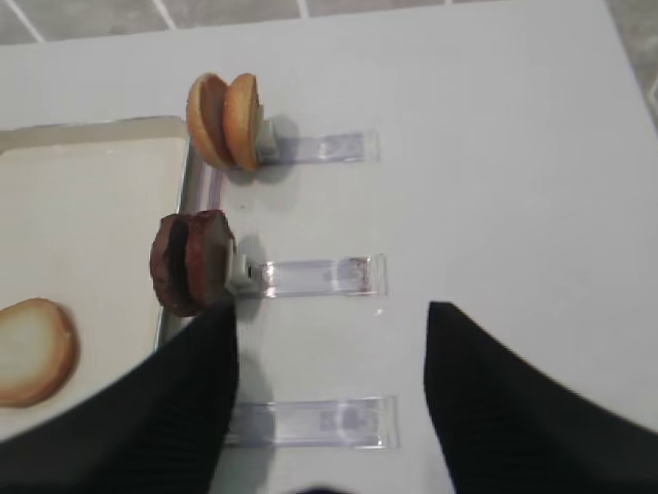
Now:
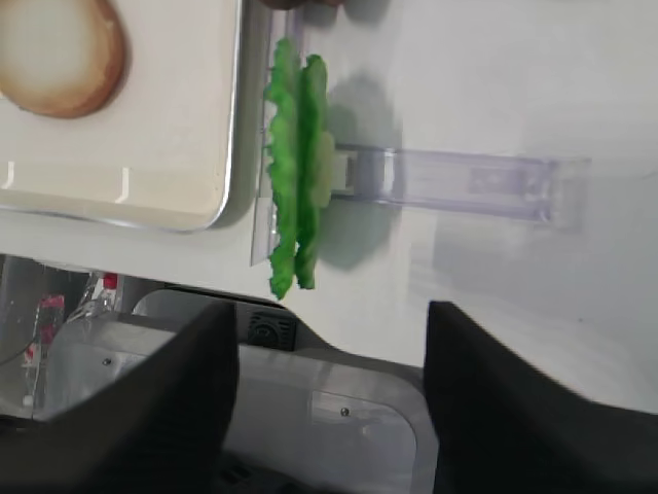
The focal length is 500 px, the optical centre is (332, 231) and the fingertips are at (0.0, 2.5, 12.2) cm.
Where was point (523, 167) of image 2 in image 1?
[354, 407]
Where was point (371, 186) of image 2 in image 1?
[251, 434]
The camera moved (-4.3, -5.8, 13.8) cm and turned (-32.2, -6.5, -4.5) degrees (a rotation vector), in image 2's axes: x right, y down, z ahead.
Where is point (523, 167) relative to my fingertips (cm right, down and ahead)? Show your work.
Same point in image 1: (354, 407)
Lens distortion: small
Without the rotation = (354, 407) rotated by (32.2, 6.5, 4.5) degrees = (409, 121)
Parallax in x = 409 − 523 = -114 px
Pixels from centre = 409 − 332 = 77 px
Depth = (focal length × move right − pixels from centre × move ahead) / parallax = (500 × (-4.3) − 77 × 13.8) / (-114) = (-2150 − 1062.6) / (-114) = -3212.6 / (-114) = 28.2 cm
Right of the camera = (x − centre x) × depth / focal length = (523 − 332) × 28.2 / 500 = 10.8 cm
Down from the camera = (y − centre y) × depth / focal length = (167 − 231) × 28.2 / 500 = -3.6 cm
From the fingertips = (right, down, depth) − fingertips = (10.8, -3.6, 28.2) − (0.0, 2.5, 12.2) = (10.8, -6.1, 16.0) cm
Is that point where the fingertips would close? no
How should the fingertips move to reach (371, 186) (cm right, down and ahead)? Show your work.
Same point in image 1: (251, 434)
Lens distortion: small
Without the rotation = (251, 434) rotated by (32.2, 6.5, 4.5) degrees = (309, 137)
Parallax in x = 309 − 371 = -62 px
Pixels from centre = 309 − 332 = -23 px
Depth = (focal length × move right − pixels from centre × move ahead) / parallax = (500 × (-4.3) − (-23) × 13.8) / (-62) = (-2150 − (-317.4)) / (-62) = -1832.6 / (-62) = 29.6 cm
Right of the camera = (x − centre x) × depth / focal length = (371 − 332) × 29.6 / 500 = 2.3 cm
Down from the camera = (y − centre y) × depth / focal length = (186 − 231) × 29.6 / 500 = -2.7 cm
From the fingertips = (right, down, depth) − fingertips = (2.3, -2.7, 29.6) − (0.0, 2.5, 12.2) = (2.3, -5.2, 17.4) cm
Is that point where the fingertips would close? no
